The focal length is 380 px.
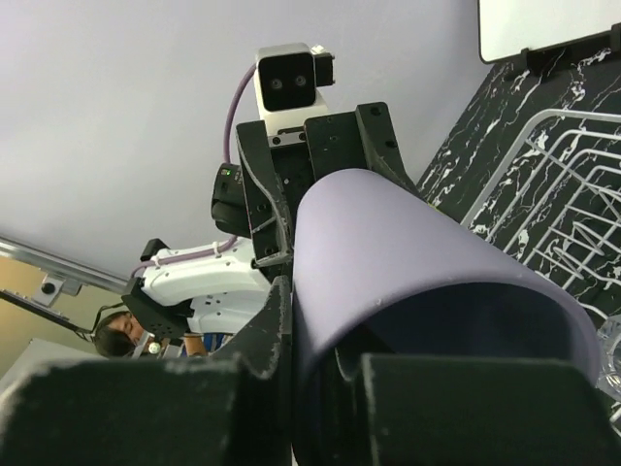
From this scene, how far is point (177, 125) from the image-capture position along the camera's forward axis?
706mm

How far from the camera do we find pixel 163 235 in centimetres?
78.9

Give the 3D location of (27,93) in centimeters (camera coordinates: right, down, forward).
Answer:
(-49.4, -24.7, 64.7)

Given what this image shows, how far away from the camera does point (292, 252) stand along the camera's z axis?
0.197m

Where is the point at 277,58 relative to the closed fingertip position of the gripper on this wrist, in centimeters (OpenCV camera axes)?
(-2.4, -14.7, 12.1)

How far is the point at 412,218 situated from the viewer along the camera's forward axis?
4.62 inches

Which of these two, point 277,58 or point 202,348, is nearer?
point 277,58

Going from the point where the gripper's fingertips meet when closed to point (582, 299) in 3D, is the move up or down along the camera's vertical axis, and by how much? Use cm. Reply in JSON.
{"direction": "down", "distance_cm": 4.5}

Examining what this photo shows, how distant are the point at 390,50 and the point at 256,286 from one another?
524 millimetres

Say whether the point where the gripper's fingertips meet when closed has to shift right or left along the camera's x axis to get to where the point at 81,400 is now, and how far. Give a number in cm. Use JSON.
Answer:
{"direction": "left", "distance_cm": 1.8}

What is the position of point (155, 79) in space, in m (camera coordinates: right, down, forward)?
(-0.281, -0.280, 0.667)

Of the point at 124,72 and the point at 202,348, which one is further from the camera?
the point at 124,72

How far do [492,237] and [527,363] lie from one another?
0.556 m

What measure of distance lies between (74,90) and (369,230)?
2.421 feet

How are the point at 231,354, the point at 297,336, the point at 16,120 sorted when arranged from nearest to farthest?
the point at 231,354 → the point at 297,336 → the point at 16,120

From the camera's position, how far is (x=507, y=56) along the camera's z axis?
62.5cm

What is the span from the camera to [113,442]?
1.16 inches

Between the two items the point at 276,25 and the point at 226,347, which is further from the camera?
the point at 276,25

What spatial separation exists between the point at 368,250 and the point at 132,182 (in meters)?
0.743

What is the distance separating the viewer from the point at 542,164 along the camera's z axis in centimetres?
48.5

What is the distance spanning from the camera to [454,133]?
73.4 cm

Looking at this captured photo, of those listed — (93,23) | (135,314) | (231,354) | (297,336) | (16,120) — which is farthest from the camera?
(16,120)

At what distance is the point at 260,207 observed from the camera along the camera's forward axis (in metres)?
0.257

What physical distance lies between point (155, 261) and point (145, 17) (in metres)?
0.425

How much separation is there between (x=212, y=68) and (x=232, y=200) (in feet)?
1.433

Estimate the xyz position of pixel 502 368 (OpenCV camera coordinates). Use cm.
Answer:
(1.7, 1.2, 3.3)

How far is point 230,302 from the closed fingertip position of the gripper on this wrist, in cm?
41.0
